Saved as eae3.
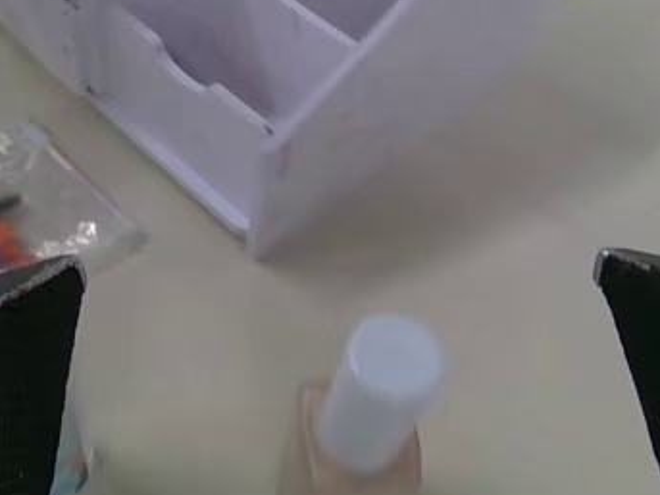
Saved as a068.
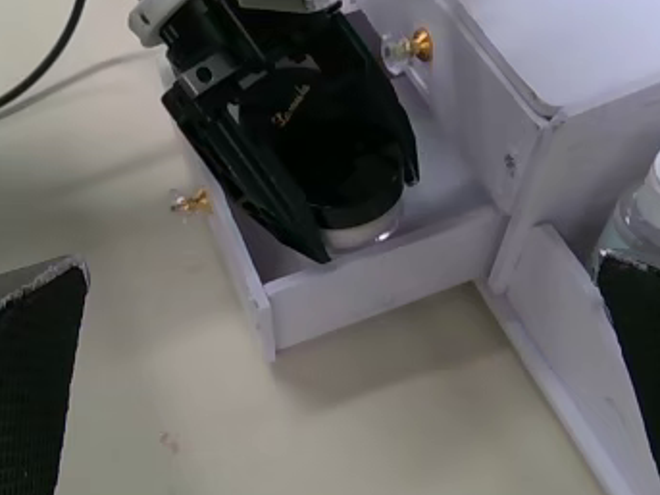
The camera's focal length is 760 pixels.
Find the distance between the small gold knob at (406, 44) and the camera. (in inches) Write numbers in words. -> Twelve inches
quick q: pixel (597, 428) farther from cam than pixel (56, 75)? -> No
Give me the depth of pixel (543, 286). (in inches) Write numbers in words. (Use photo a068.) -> Twelve inches
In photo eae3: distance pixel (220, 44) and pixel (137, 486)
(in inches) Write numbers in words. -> Eight inches
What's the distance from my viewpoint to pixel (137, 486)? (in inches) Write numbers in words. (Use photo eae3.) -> Ten inches
